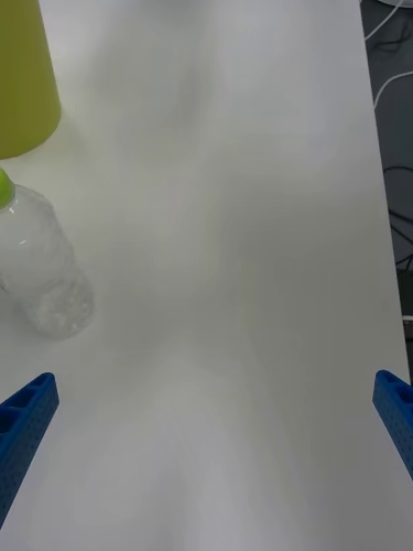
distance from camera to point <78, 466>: 38 cm
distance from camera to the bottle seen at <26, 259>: 31 cm
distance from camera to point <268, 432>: 40 cm
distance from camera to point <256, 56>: 67 cm
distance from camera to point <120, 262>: 48 cm
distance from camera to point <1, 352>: 43 cm
